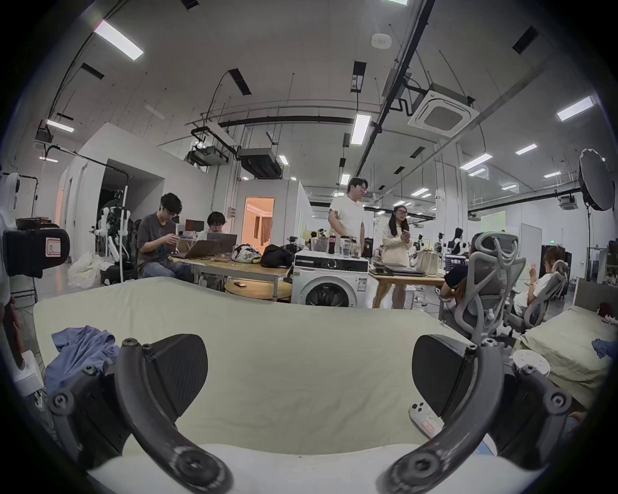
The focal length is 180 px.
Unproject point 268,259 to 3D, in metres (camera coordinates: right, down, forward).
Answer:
(-0.307, 0.089, 1.353)

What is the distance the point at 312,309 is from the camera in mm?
1031

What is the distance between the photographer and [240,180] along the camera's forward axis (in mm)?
6301

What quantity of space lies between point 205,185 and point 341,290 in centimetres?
616.5

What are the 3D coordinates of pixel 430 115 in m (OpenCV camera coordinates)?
(2.049, -2.235, 2.108)

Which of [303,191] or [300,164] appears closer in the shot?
[303,191]

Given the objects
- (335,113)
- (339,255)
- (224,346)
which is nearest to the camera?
(224,346)

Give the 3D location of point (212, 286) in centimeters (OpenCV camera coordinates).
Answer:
(-104.0, 41.9, 177.3)

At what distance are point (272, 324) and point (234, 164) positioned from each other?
6656 mm

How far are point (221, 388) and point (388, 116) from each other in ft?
22.31

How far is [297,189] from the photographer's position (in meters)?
6.43

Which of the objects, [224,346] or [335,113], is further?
[335,113]

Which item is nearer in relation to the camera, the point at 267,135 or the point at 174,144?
the point at 174,144

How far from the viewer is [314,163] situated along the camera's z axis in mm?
8399

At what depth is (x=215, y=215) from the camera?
191.3 cm

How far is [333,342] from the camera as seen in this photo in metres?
0.66

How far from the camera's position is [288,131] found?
20.284ft

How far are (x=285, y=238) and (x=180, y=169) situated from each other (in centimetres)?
420.7

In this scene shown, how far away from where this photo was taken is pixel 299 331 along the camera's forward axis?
74.0 cm

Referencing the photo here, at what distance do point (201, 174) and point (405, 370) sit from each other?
22.500 ft

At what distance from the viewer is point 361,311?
1.05 meters

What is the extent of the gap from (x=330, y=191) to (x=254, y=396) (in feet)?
29.17

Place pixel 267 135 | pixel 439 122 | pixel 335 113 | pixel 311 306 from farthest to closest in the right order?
1. pixel 267 135
2. pixel 335 113
3. pixel 439 122
4. pixel 311 306
